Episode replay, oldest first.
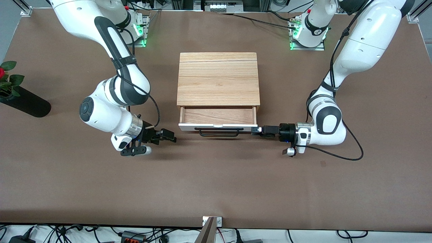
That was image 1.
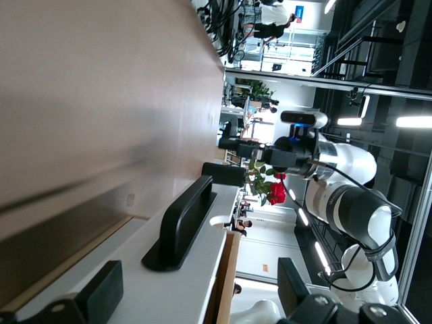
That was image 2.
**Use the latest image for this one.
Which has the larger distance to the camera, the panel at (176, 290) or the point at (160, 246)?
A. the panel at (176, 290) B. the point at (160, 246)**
B.

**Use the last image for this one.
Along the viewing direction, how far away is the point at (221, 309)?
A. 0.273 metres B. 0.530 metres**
A.

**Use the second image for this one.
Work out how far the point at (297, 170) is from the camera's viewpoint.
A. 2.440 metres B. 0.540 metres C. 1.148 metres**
B.

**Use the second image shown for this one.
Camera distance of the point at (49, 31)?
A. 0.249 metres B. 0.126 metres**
A.

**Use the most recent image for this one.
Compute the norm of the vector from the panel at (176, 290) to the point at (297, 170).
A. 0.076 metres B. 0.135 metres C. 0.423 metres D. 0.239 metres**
C.

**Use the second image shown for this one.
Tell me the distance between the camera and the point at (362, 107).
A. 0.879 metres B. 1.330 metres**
B.

